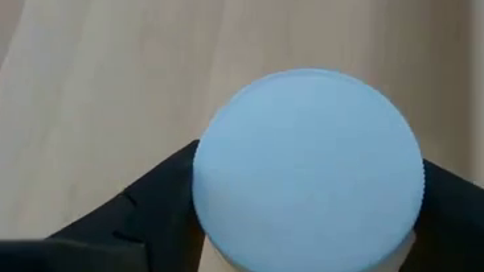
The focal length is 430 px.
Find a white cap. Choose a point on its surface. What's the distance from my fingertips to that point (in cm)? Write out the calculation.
Where the fingertips would meet: at (294, 169), depth ≈ 11.0 cm
White cap: at (308, 169), depth ≈ 8.1 cm
Ahead = object depth − fingertip depth = 8.1 − 11.0 = -2.9 cm
Right of the fingertips ≈ 0.0 cm
Down from the fingertips ≈ -0.5 cm
Straight-line distance = √(ahead² + right² + down²) = √((-2.9)² + 0.0² + (-0.5)²) = 2.9 cm
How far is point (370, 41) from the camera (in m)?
0.26
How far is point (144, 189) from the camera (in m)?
0.08
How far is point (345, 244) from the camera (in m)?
0.07
